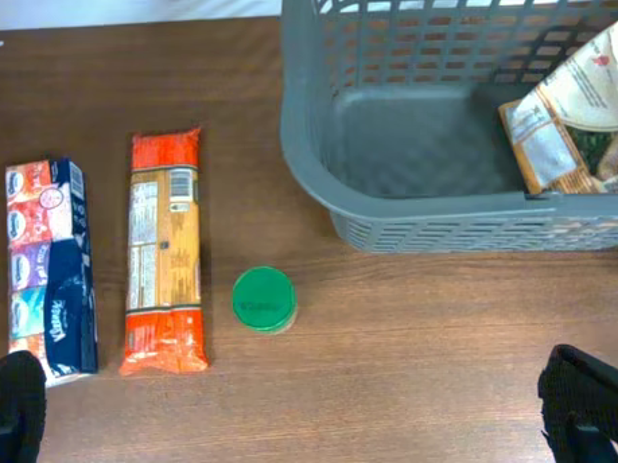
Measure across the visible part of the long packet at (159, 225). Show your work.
Physical size ≈ 29.6 cm
Edges: (156, 135), (164, 370)
Size in pixels = sqrt((164 - 156)^2 + (370 - 135)^2) = 235 px
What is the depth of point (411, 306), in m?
0.530
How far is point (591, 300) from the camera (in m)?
0.530
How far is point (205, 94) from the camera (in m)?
0.628
